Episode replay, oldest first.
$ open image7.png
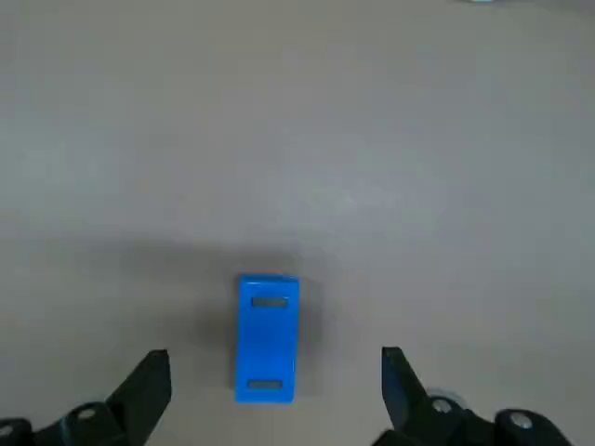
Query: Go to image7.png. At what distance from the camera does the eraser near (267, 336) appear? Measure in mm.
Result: Approximately 313 millimetres
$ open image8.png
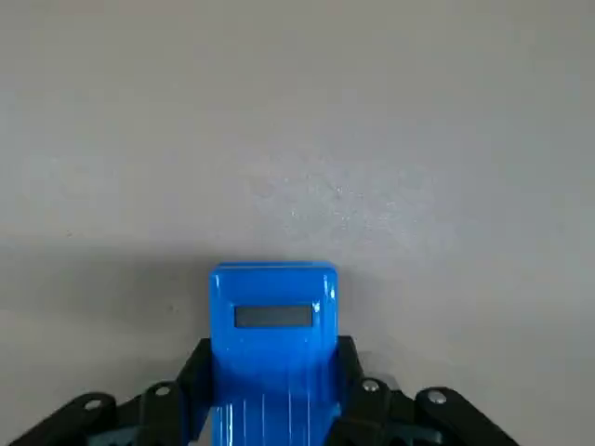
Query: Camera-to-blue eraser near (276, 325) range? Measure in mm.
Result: Approximately 138 millimetres
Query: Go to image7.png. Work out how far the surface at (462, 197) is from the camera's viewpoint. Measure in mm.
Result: Approximately 344 millimetres
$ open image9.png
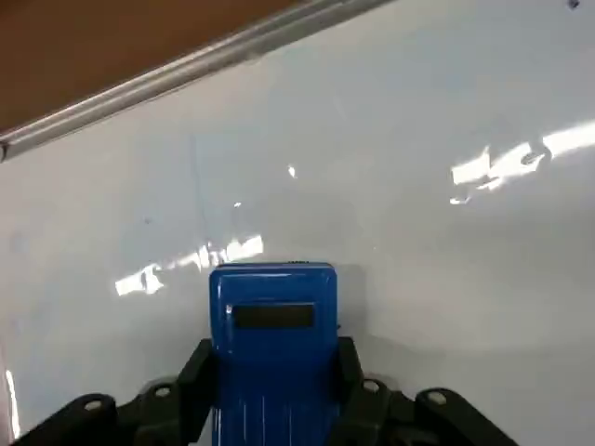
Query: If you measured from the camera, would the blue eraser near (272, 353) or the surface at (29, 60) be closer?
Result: The blue eraser near (272, 353)
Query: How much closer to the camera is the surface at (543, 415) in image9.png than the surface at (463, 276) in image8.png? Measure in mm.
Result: 31 millimetres
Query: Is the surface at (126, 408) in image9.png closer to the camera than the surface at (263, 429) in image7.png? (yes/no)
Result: Yes
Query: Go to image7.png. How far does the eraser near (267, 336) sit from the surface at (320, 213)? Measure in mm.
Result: Approximately 122 millimetres
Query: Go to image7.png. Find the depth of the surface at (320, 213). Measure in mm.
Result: Approximately 342 millimetres
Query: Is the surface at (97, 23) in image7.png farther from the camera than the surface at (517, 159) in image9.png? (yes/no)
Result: Yes
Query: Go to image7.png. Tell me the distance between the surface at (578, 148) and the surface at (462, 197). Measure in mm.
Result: Approximately 123 millimetres
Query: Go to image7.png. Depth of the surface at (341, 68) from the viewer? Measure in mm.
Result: Approximately 341 millimetres
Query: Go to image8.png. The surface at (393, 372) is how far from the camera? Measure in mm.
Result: Approximately 171 millimetres
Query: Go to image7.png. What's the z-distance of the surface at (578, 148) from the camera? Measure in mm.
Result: Approximately 345 millimetres
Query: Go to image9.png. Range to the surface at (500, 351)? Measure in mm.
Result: Approximately 149 millimetres
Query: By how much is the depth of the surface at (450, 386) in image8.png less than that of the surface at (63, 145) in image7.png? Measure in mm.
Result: 166 millimetres
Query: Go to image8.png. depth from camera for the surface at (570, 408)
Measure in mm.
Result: Approximately 174 millimetres
